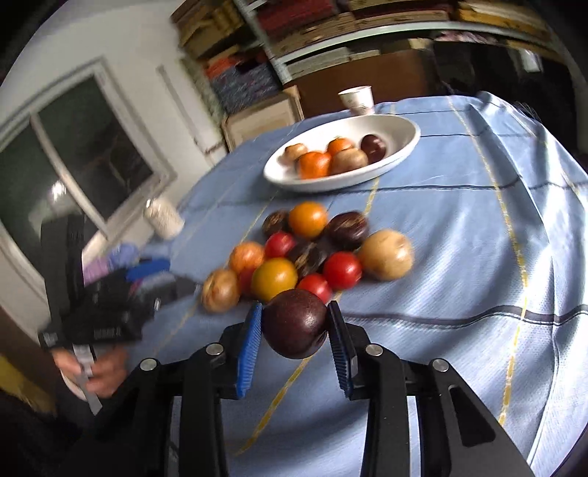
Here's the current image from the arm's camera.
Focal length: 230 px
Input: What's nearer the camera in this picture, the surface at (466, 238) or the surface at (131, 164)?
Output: the surface at (466, 238)
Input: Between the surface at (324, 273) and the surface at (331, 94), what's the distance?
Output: 134.8 cm
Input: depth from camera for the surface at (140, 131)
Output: 108.8 cm
